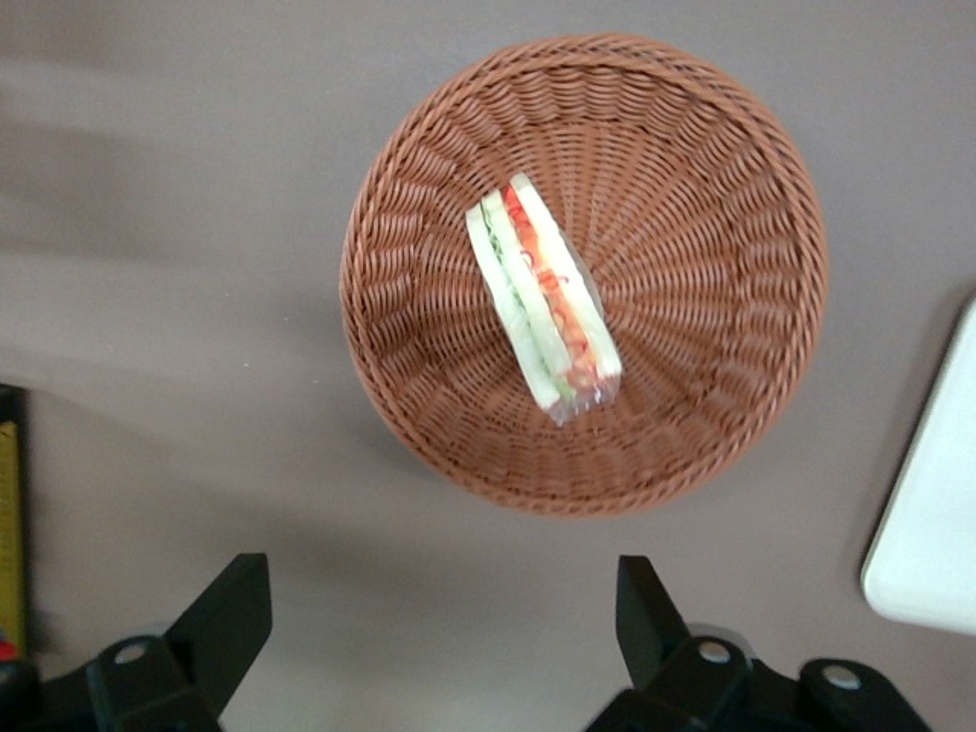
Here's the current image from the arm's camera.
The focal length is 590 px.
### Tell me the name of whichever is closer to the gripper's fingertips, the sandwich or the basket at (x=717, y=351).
the sandwich

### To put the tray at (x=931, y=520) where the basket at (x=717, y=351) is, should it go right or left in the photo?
left

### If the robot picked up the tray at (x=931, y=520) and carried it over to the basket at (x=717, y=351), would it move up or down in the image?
up

